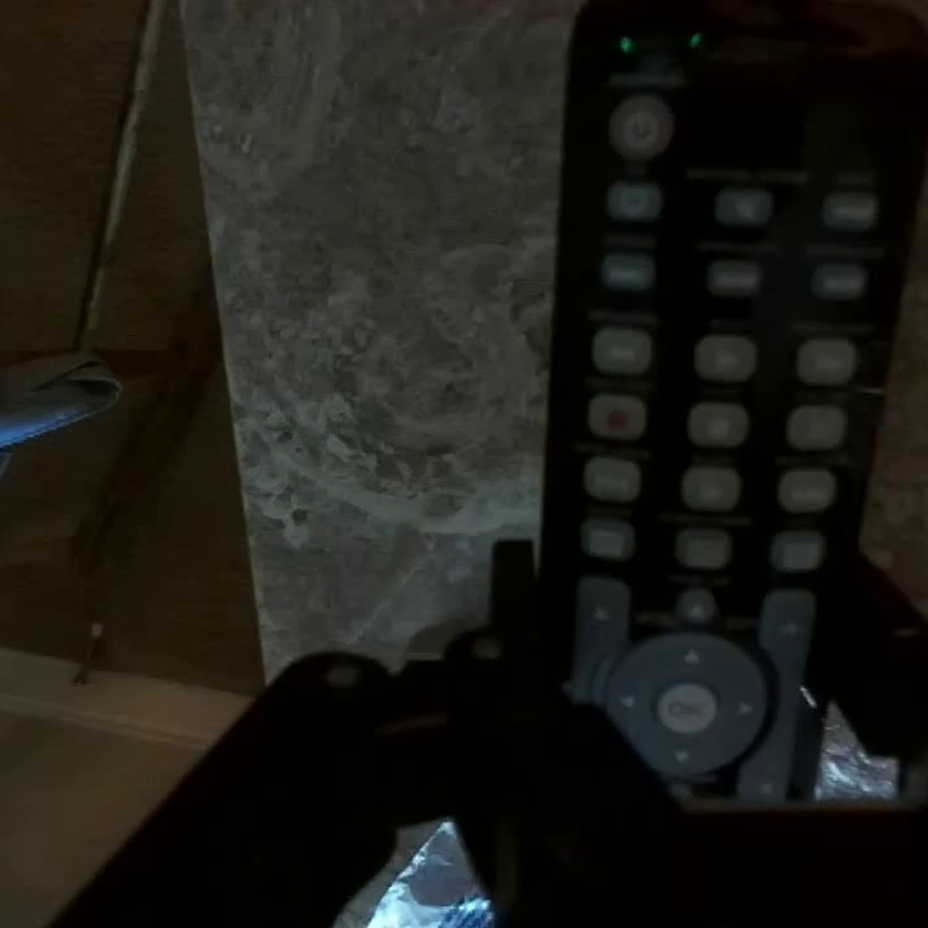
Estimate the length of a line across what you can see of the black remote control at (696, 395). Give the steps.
Real size ≈ 4.7 cm
Edge pixels: (551, 384), (879, 410)
Apparent size = √((879 - 551)² + (410 - 384)²) = 329 px
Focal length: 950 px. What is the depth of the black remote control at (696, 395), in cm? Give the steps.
Distance from the camera = focal length × real size / apparent size = 950 × 4.7 / 329 = 13.6 cm
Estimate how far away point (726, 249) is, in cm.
13.0
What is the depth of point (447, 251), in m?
0.261
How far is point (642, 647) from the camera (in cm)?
14.6
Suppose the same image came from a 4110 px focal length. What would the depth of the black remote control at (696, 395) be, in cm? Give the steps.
Distance from the camera = focal length × real size / apparent size = 4110 × 4.7 / 329 = 58.7 cm
